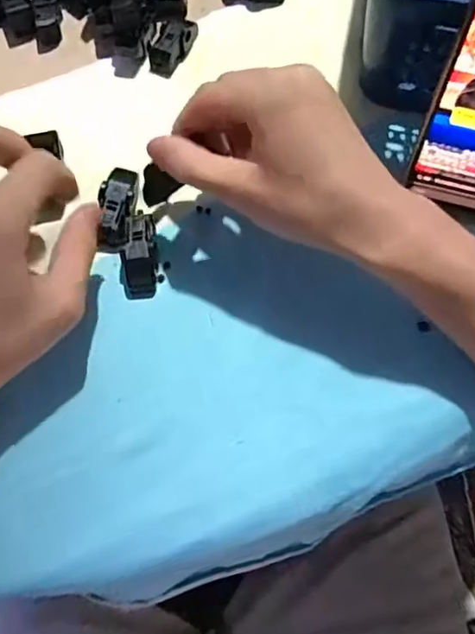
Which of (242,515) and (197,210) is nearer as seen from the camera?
(242,515)

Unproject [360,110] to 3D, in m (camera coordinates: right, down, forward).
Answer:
(0.080, -0.137, 0.353)

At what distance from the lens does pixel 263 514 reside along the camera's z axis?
0.295 meters

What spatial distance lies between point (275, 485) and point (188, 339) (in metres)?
0.085

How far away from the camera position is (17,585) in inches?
11.08

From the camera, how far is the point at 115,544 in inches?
11.67

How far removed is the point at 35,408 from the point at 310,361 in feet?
0.467

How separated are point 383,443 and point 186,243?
15.1 cm

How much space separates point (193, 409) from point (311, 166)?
0.461 ft

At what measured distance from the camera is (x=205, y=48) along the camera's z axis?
0.376 metres

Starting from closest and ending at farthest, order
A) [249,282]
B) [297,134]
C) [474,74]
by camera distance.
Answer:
[297,134]
[474,74]
[249,282]

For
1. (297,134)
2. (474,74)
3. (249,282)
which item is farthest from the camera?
(249,282)

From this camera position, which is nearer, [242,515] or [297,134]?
[297,134]

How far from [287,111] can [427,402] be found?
164mm

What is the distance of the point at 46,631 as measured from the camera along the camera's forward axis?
1.911 ft

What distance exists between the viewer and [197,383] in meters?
0.303

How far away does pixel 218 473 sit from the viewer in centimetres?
29.9

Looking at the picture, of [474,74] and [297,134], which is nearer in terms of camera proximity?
[297,134]

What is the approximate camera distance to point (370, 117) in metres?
0.352

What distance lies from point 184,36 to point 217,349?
21.6cm

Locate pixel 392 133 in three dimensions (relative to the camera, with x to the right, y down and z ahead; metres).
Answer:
(0.100, -0.120, 0.351)

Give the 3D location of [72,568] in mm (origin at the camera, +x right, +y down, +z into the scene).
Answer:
(-81, 120, 291)

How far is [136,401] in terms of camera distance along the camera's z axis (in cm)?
30.2
